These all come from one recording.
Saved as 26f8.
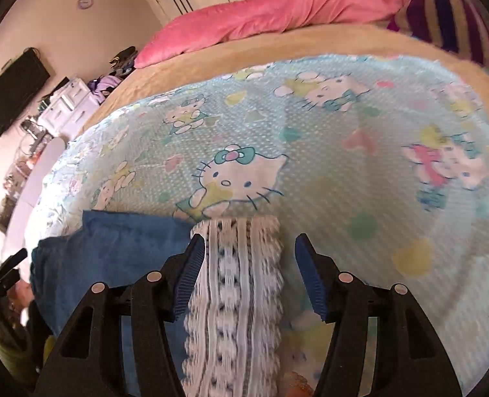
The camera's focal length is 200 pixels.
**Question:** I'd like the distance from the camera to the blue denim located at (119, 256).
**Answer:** 7.2 in

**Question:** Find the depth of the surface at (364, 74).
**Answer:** 8.0 in

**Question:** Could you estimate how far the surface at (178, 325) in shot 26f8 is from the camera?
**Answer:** 4.9 in

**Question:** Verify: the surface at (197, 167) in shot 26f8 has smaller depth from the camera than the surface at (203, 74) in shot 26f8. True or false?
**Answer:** true

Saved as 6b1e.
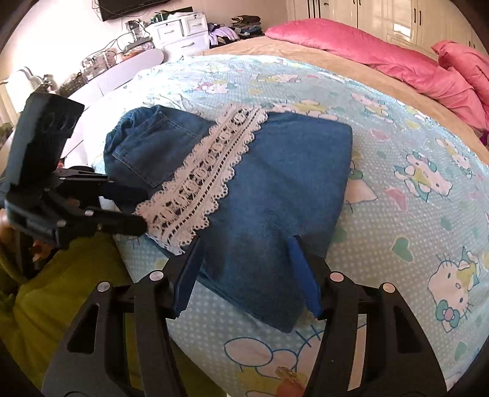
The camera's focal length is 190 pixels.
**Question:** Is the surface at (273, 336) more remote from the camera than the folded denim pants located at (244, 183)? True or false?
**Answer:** false

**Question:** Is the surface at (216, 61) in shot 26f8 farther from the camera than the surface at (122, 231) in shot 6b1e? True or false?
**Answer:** true

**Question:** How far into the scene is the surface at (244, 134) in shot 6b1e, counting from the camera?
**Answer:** 8.3 in

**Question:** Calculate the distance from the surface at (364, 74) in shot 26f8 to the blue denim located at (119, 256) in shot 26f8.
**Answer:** 15.4 in

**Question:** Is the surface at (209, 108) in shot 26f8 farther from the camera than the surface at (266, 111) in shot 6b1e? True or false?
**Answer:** true

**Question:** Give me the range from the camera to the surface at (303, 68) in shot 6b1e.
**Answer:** 17.4 in

